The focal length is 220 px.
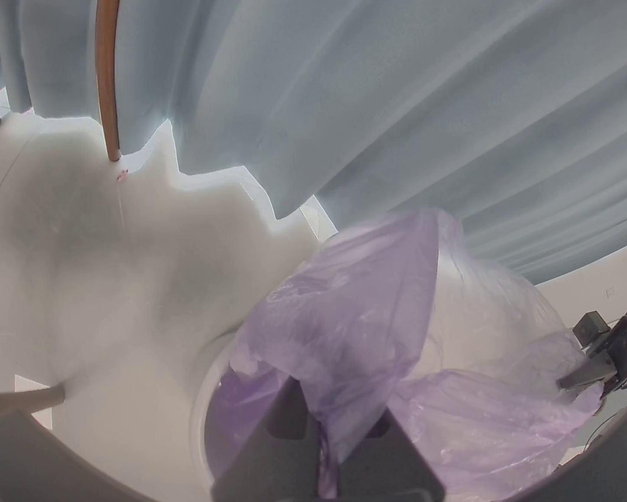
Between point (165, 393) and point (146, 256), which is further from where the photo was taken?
point (146, 256)

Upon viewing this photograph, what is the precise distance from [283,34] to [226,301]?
0.427 m

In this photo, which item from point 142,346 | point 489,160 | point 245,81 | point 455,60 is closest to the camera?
point 455,60

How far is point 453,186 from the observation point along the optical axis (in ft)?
1.589

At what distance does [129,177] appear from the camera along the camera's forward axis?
35.0cm

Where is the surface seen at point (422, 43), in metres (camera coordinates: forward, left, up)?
(0.181, -0.128, 0.243)

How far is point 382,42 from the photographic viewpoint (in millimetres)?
209

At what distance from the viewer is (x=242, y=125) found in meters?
0.349

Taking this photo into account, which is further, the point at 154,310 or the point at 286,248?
the point at 286,248

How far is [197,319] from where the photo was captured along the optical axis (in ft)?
1.180

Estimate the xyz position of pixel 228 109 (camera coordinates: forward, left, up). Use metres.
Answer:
(0.293, 0.133, 0.213)

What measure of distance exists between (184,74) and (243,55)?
171 mm

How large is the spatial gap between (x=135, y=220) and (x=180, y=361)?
0.257 m

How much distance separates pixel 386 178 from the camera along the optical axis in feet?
1.413

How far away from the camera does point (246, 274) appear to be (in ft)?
1.442

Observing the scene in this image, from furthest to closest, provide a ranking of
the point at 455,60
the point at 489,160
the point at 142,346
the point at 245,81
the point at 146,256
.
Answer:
the point at 489,160 → the point at 146,256 → the point at 142,346 → the point at 245,81 → the point at 455,60

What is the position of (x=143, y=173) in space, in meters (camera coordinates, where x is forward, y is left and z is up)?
(0.368, 0.341, 0.148)

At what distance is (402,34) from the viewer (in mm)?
190

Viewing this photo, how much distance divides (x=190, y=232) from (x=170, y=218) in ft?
0.153

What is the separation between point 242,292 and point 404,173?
39.0 cm

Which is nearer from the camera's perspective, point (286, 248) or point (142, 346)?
point (142, 346)

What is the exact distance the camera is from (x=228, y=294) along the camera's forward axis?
0.406 metres

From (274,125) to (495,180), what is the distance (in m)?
0.503
